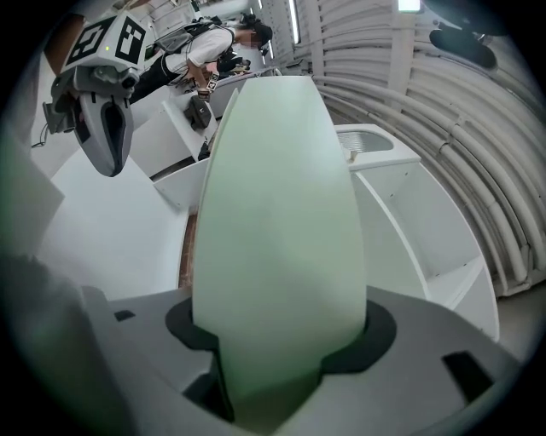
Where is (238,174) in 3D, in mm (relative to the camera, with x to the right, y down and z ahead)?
(-19, -22, 63)

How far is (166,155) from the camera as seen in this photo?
87.5cm

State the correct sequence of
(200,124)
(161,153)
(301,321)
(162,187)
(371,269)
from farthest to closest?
(200,124), (161,153), (162,187), (371,269), (301,321)

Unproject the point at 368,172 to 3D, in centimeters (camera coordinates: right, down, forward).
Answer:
(28.1, -13.7, 33.1)

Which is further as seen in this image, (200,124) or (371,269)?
(200,124)

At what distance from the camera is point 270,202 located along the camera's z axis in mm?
62

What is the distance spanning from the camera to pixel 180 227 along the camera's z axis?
61.8 centimetres

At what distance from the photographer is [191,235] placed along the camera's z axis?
26.74 inches

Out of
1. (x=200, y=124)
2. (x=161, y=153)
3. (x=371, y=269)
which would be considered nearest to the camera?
(x=371, y=269)

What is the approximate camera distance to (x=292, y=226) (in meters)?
0.061

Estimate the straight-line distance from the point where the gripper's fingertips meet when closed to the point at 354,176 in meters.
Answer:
0.354

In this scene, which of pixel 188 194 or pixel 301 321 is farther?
pixel 188 194

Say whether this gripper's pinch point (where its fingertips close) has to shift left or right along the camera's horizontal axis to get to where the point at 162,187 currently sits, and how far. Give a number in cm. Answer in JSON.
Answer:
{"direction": "left", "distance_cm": 58.9}

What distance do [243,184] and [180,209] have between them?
854 millimetres

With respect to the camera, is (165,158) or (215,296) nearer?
(215,296)

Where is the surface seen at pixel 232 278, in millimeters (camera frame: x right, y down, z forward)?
(-20, 28, 54)

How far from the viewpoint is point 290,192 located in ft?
0.209

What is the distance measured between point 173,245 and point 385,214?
85.7cm

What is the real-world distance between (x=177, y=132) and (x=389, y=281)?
1442 millimetres

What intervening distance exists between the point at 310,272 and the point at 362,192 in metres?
0.344

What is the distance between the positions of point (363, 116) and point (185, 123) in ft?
6.141

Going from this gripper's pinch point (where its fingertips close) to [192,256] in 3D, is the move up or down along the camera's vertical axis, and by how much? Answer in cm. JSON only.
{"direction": "down", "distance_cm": 15.8}

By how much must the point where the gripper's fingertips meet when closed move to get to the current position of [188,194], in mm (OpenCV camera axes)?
(-471, -179, 519)

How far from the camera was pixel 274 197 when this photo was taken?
0.062 meters

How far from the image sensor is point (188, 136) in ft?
2.960

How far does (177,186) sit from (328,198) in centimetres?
75.3

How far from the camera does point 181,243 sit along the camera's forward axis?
0.568 metres
